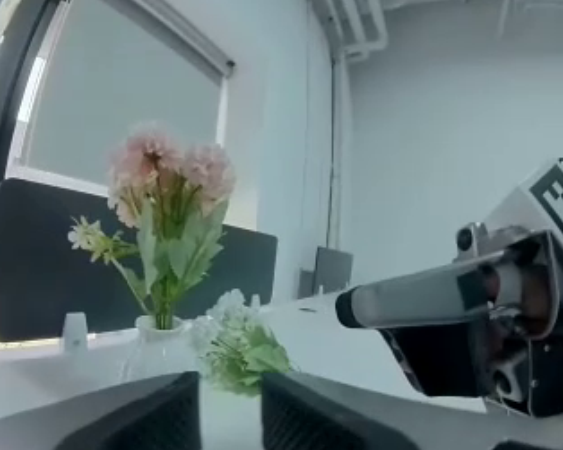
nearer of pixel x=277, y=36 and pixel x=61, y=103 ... pixel x=61, y=103
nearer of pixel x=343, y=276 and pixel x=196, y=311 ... pixel x=196, y=311
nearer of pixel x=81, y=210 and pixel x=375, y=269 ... pixel x=81, y=210
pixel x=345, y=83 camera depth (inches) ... 85.1
